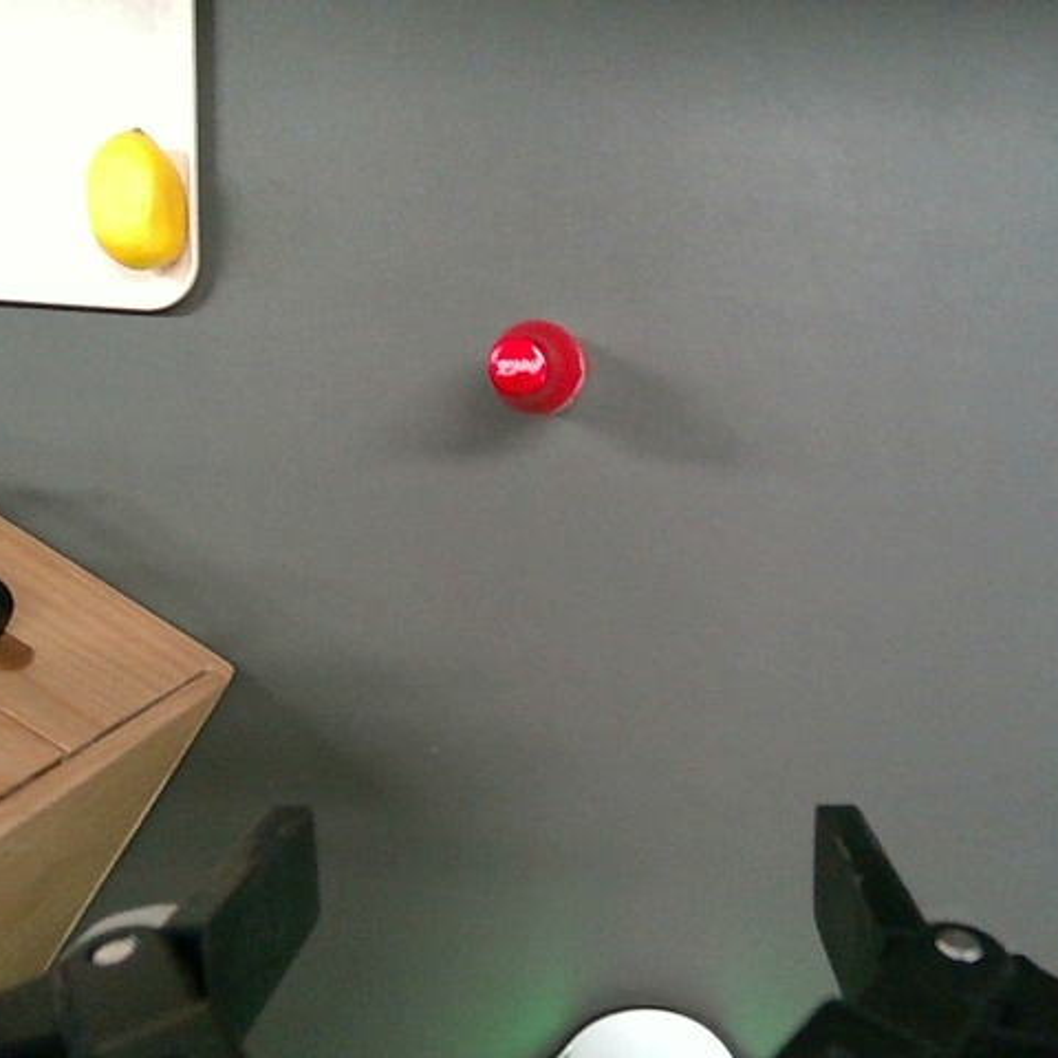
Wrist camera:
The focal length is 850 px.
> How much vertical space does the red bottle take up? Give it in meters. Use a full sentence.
The red bottle stands 0.186 m high.
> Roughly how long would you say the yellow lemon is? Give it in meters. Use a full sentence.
The true length of the yellow lemon, not its pixel size, is 0.081 m.
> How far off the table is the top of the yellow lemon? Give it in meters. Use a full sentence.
The top of the yellow lemon is 0.047 m above the table.
